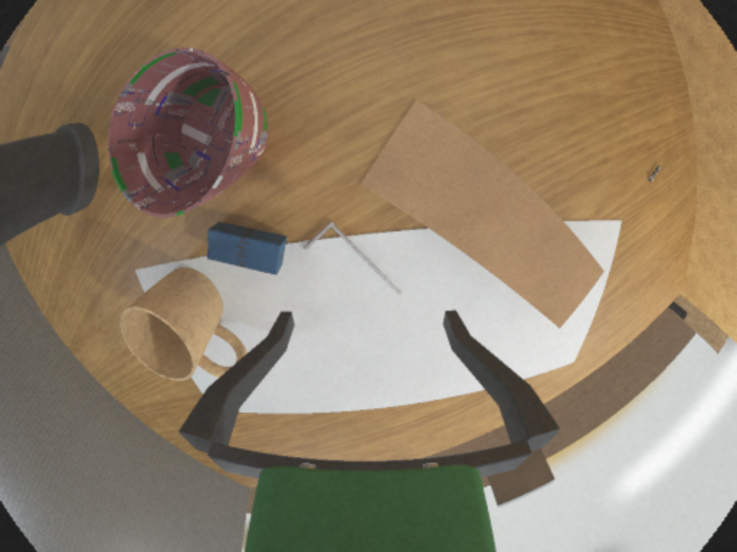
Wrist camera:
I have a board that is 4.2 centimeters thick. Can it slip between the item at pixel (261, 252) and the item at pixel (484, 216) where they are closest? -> Yep
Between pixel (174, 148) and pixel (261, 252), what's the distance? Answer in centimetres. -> 10.0 centimeters
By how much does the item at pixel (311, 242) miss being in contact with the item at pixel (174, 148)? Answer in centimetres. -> 6.6 centimeters
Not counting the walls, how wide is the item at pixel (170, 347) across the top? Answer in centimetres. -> 6.6 centimeters
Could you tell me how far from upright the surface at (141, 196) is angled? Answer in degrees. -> 2°
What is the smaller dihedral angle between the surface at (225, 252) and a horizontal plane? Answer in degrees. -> 0°
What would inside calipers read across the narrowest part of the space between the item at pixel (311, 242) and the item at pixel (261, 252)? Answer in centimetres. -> 1.3 centimeters
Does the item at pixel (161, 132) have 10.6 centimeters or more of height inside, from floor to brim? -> Nope
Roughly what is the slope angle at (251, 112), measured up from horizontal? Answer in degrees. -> 86°
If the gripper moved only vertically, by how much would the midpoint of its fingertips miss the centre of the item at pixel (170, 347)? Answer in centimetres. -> 15.8 centimeters
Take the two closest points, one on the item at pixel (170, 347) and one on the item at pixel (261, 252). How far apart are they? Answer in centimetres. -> 2.8 centimeters
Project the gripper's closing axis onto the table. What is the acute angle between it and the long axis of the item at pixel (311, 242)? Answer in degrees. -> 49°
